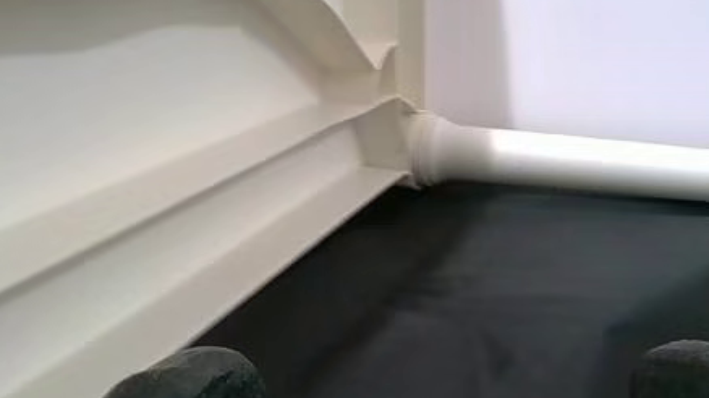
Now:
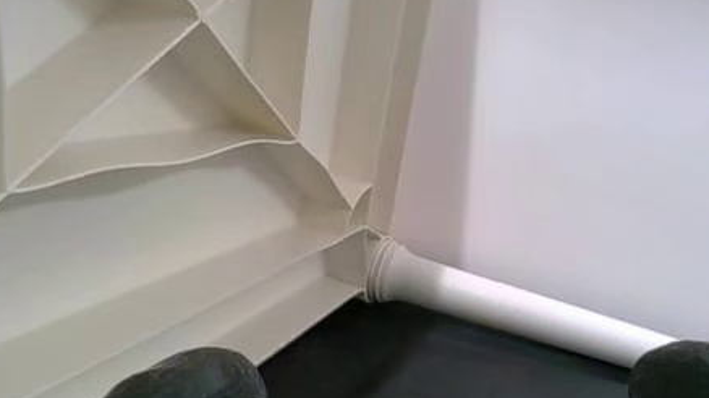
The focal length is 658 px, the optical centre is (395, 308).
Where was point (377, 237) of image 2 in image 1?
[413, 110]
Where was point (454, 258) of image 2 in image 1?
[503, 121]
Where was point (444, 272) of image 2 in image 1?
[495, 138]
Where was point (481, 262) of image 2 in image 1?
[534, 120]
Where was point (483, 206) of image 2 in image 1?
[526, 54]
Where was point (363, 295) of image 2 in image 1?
[408, 179]
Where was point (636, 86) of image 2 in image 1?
out of view
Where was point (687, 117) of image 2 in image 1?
out of view
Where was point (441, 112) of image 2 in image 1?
out of view
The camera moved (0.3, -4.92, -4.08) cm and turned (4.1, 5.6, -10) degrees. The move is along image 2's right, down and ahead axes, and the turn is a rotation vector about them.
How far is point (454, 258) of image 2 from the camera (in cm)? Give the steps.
In image 1: (503, 121)
Lens distortion: small
With the camera's turn undone = (503, 121) rotated by (-4.1, -5.6, 10) degrees = (463, 188)
Parallax in y = 188 − 258 = -70 px
Pixels from centre = 188 − 308 = -120 px
Depth = (focal length × move down − pixels from centre × move ahead) ÷ parallax = (658 × (-4.92) − (-120) × (-4.08)) ÷ (-70) = (-3237.36 − 489.6) ÷ (-70) = -3726.96 ÷ (-70) = 53.2 cm
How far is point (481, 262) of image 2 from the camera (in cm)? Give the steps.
In image 1: (534, 120)
Lens distortion: small
With the camera's turn undone = (534, 120) rotated by (-4.1, -5.6, 10) degrees = (492, 193)
Parallax in y = 193 − 262 = -69 px
Pixels from centre = 193 − 308 = -115 px
Depth = (focal length × move down − pixels from centre × move ahead) ÷ parallax = (658 × (-4.92) − (-115) × (-4.08)) ÷ (-69) = (-3237.36 − 469.2) ÷ (-69) = -3706.56 ÷ (-69) = 53.7 cm
